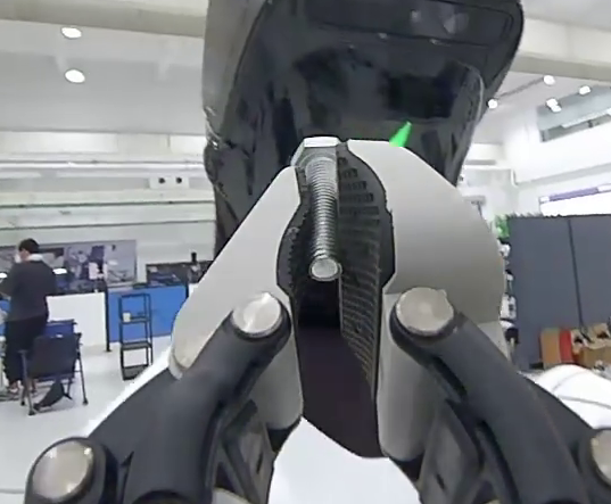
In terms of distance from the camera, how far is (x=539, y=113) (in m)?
6.059

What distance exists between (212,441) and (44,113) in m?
7.216

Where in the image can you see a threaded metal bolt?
(320, 226)

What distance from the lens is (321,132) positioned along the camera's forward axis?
0.889ft

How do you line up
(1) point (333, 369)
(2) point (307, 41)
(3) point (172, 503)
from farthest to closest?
(1) point (333, 369) → (2) point (307, 41) → (3) point (172, 503)

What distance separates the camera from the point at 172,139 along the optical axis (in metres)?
6.636

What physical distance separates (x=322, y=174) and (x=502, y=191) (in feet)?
20.154

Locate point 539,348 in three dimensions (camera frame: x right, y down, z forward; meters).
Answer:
(1.701, 0.745, 4.033)

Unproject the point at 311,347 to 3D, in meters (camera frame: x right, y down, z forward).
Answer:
(-0.001, 0.054, 0.322)

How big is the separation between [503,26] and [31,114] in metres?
7.103

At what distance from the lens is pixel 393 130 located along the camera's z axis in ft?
0.916

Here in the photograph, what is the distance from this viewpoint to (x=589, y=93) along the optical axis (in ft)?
20.213

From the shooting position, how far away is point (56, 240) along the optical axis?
253.09 inches

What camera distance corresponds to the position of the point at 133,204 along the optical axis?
654.3cm

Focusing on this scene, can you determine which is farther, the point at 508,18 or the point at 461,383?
the point at 508,18

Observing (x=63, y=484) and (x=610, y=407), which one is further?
(x=610, y=407)

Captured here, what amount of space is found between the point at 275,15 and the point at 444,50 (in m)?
0.088

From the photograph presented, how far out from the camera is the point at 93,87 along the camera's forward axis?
648.3 cm
